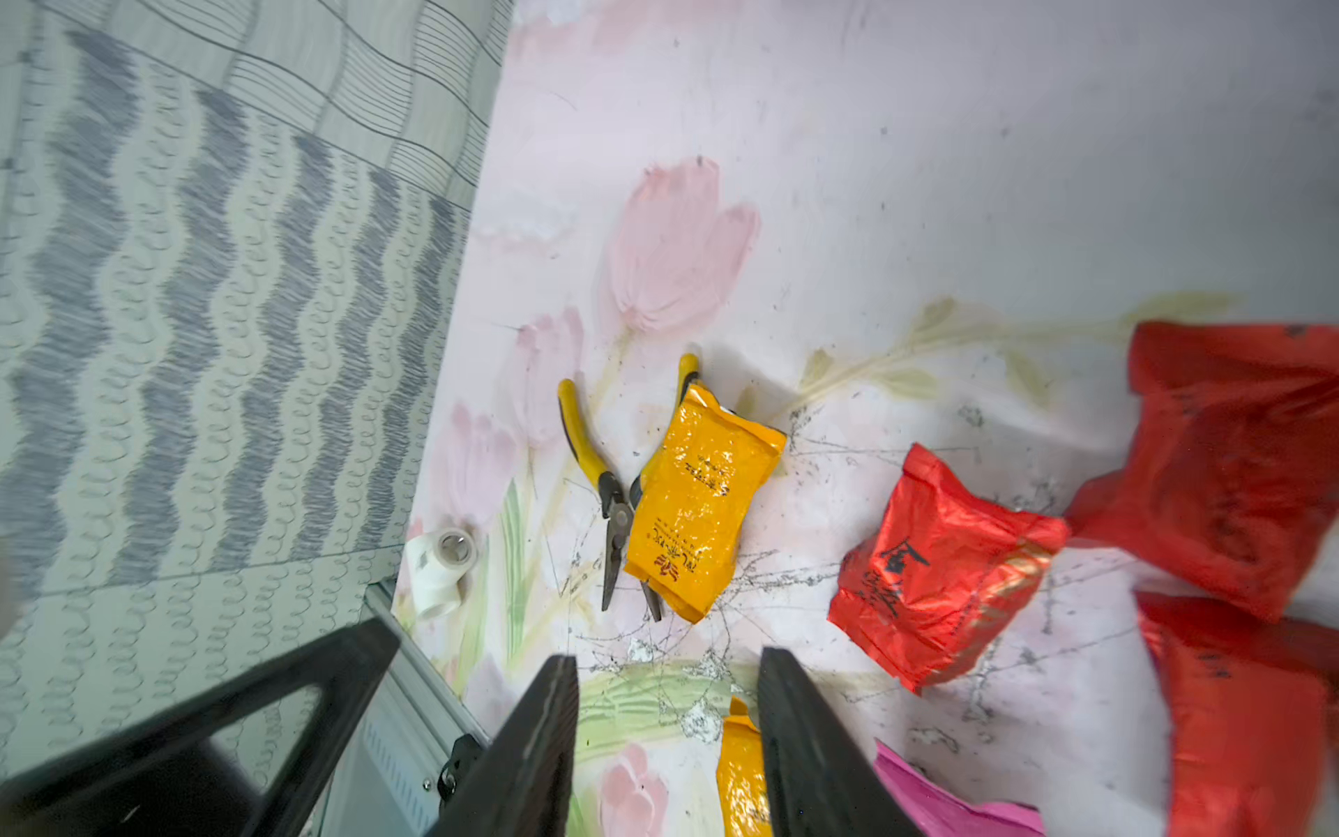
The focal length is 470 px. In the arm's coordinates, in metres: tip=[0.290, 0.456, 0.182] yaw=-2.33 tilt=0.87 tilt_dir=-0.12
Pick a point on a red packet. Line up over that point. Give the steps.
Red packet: pixel (936, 582)
Going straight down, the gripper lands at: (848, 588)
Error right in the image ~ 0.036 m
Error up in the image ~ 0.007 m
Image right, in the arm's axes = (cos(yaw), sin(yaw)) = (cos(-2.33), sin(-2.33)) = (-0.688, -0.725)
Image up, in the arm's axes = (-sin(yaw), cos(yaw)) = (0.725, -0.688)
Move = error right * image right + error up * image up = 0.036 * (-0.688, -0.725) + 0.007 * (0.725, -0.688) = (-0.020, -0.031) m
New position = tip + move = (0.290, 0.456) + (-0.020, -0.031) = (0.270, 0.425) m
Distance to move = sqrt((-0.020)**2 + (-0.031)**2) = 0.037 m
Lined up to begin with (within 0.02 m)? 0.037 >= 0.02, so no
